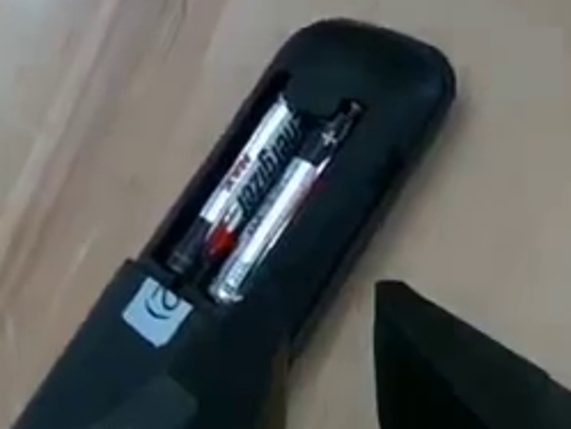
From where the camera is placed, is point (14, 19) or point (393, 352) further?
point (14, 19)

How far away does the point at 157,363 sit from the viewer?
0.14 meters

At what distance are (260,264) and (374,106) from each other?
39mm

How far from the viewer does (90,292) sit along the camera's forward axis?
0.572 feet

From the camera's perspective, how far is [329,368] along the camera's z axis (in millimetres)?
145

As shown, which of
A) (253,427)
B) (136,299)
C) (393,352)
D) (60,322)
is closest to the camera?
(253,427)

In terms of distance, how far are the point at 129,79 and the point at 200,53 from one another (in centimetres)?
2.2

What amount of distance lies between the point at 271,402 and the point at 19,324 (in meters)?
0.12

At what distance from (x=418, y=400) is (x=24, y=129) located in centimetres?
15.9

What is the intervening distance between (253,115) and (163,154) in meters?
0.04

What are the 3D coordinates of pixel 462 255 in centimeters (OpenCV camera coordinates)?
(3.3, 0.8, 14.4)

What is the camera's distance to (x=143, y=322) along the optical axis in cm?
14.3

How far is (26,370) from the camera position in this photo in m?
0.17

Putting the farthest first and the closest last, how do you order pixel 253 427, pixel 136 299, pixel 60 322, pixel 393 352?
pixel 60 322
pixel 136 299
pixel 393 352
pixel 253 427

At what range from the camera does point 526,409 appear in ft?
0.23

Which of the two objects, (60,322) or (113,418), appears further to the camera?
(60,322)

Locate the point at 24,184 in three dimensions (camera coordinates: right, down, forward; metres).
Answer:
(-0.071, -0.008, 0.197)

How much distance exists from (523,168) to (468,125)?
0.01 metres

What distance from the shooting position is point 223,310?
13.9 cm

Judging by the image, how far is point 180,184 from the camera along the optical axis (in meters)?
0.18

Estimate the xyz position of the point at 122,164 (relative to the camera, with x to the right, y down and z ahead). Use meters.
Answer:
(-0.042, -0.013, 0.186)

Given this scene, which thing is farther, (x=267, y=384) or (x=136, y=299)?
(x=136, y=299)

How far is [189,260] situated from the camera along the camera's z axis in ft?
0.48
